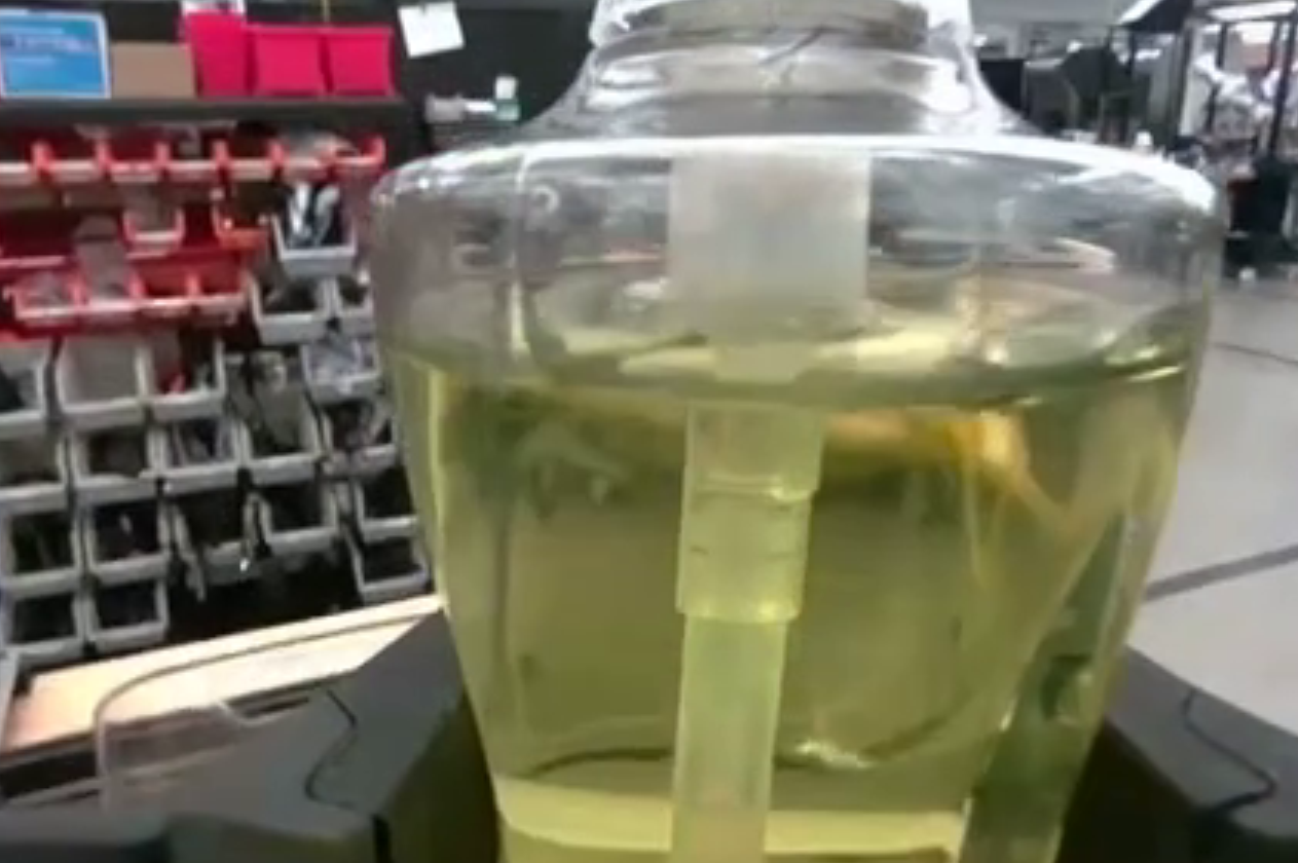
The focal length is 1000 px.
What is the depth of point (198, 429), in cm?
203.5
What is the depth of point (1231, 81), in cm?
530.5
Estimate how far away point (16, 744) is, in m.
0.540
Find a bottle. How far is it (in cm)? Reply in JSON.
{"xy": [790, 315], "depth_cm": 5.9}
